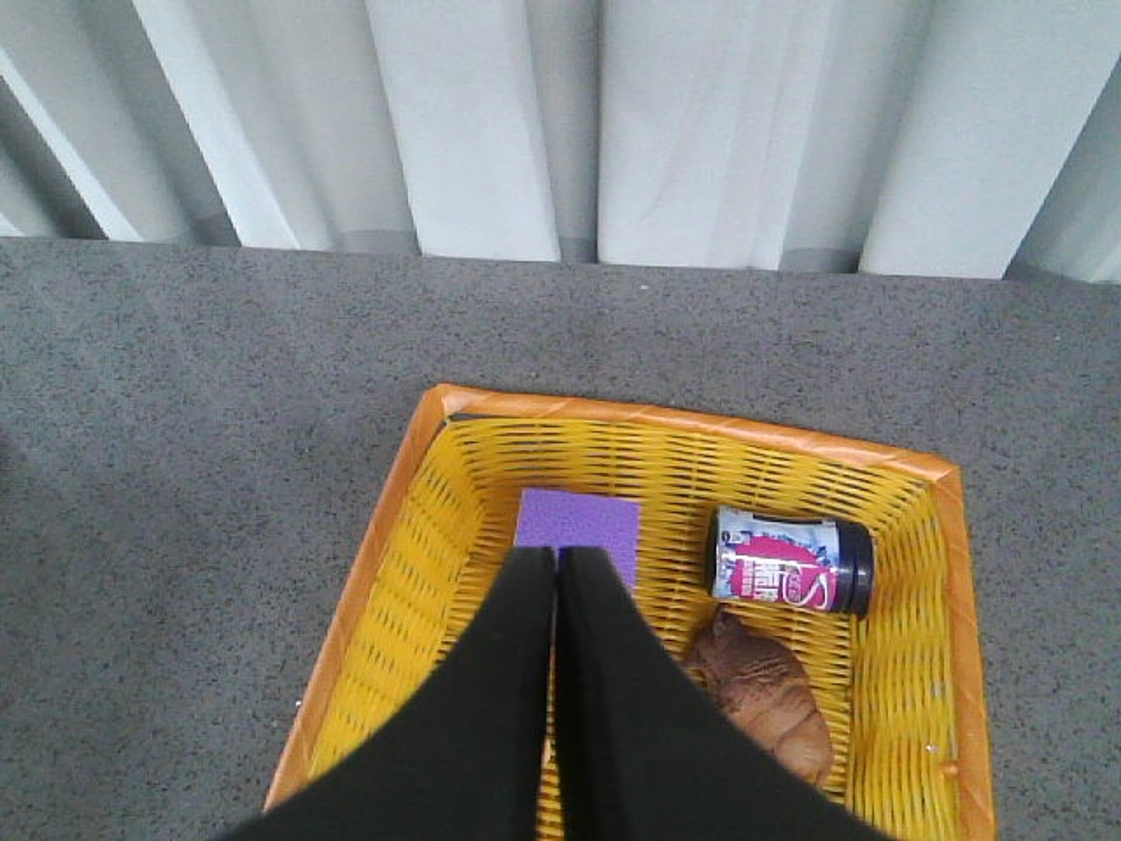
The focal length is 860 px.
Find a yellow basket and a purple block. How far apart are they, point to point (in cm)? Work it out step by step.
Yellow basket: at (894, 675), depth ≈ 41.6 cm
Purple block: at (557, 517), depth ≈ 42.7 cm
Difference across the image ≈ 17.7 cm
Depth difference = 42.7 − 41.6 = 1.1 cm
Total distance = √(difference across the image² + depth difference²) = √(17.7² + 1.1²) = 17.7 cm
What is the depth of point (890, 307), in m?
0.579
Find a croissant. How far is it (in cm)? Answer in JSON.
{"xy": [757, 682], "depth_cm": 41.1}
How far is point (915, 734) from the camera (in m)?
0.391
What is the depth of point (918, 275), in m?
0.592
